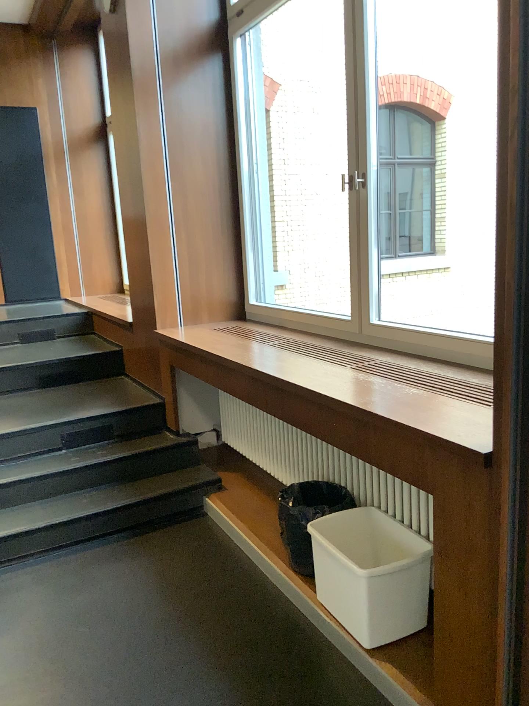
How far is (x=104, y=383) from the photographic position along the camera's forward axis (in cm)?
443

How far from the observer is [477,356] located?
89.1 inches

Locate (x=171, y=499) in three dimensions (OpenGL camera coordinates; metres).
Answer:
(-0.52, -0.86, -3.29)

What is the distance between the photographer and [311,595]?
2.43 m

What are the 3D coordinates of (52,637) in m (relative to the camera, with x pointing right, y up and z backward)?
(-0.83, -1.15, -2.31)

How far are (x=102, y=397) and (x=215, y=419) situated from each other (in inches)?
33.0

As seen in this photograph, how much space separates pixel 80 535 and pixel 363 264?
197 centimetres

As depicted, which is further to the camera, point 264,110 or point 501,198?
point 264,110

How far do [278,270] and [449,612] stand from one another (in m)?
2.89

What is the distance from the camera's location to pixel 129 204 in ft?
12.1

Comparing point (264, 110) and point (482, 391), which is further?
point (264, 110)

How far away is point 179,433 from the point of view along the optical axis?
12.9 ft

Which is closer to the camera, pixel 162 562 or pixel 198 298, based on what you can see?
pixel 162 562

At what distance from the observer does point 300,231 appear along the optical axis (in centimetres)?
411

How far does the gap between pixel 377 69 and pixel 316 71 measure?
71 cm

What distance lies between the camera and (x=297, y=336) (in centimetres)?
317

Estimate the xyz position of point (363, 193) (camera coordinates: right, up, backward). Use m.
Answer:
(0.47, 0.71, -2.73)

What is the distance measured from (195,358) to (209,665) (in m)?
1.45

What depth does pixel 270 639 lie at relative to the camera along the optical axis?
7.25 ft

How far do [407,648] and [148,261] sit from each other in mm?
2653

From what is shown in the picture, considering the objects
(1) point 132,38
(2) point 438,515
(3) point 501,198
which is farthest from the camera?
(1) point 132,38

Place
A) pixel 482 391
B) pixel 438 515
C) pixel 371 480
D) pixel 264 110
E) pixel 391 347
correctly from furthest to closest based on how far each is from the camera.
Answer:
pixel 264 110 > pixel 391 347 > pixel 371 480 > pixel 482 391 > pixel 438 515

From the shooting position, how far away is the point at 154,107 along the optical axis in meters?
3.54
